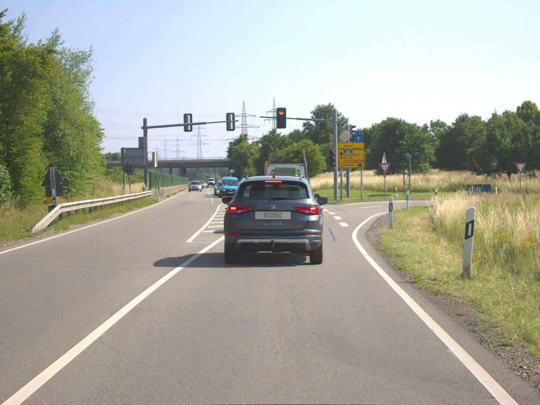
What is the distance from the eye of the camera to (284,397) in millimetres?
8084

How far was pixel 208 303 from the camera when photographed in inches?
556

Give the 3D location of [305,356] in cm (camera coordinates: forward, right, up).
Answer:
(994, 31, -131)

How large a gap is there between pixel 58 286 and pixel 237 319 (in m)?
4.77

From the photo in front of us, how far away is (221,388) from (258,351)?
1.82 metres

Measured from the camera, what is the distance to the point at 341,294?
606 inches

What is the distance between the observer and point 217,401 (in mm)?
7939

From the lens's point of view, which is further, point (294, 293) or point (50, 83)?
point (50, 83)

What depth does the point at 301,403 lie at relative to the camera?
787 cm

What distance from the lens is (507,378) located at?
879cm

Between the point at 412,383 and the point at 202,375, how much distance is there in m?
1.61

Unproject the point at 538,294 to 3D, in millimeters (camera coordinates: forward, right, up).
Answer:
(15891, 3697, -1257)

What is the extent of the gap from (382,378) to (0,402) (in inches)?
113

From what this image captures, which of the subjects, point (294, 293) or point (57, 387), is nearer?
point (57, 387)

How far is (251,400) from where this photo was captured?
8021 mm

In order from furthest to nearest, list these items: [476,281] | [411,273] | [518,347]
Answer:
[411,273] → [476,281] → [518,347]

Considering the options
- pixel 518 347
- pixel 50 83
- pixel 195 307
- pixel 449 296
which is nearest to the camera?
pixel 518 347

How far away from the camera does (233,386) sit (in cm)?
847

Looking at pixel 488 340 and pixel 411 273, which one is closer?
pixel 488 340

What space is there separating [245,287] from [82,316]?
3706 millimetres

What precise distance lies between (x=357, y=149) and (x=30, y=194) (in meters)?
36.4

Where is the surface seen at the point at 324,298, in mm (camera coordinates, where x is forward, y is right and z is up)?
(14627, 689, -1211)

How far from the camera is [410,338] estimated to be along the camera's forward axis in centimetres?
1112
